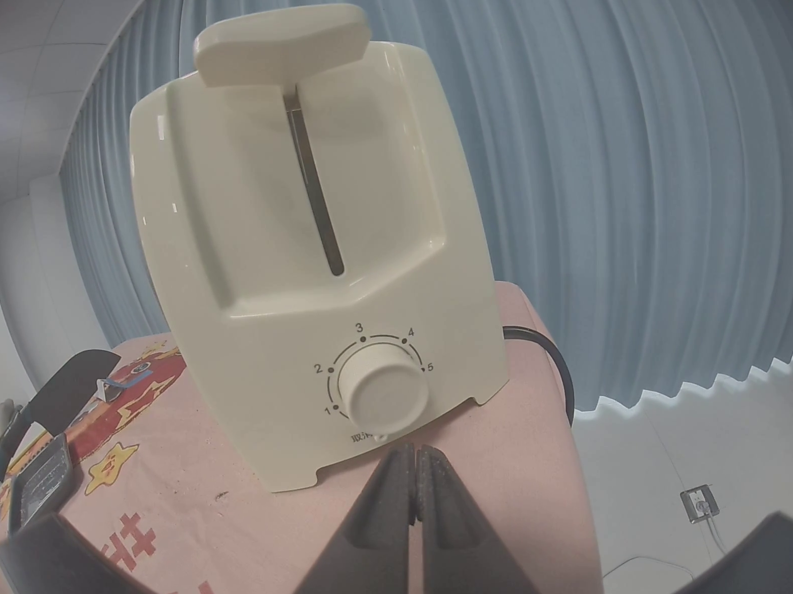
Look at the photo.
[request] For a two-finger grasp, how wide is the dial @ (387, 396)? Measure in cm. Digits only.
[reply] 2.8
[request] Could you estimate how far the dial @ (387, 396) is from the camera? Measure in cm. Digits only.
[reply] 8.2
